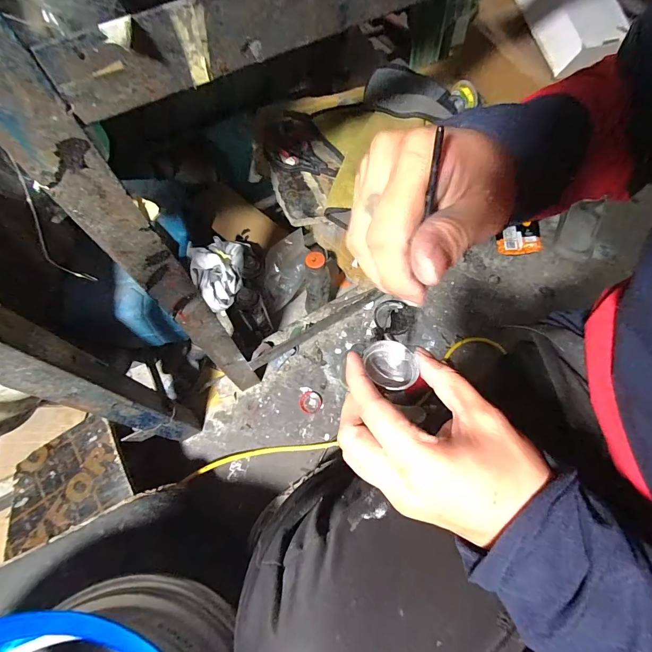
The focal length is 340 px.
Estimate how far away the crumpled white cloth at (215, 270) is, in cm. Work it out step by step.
Edges: (215, 236), (215, 313)
Physical size ≈ 15.5 cm
Size in the image = 313 - 236 = 77 px
Distance from the camera = focal length * physical size / size in the image = 340 * 15.5 / 77 = 68.4 cm
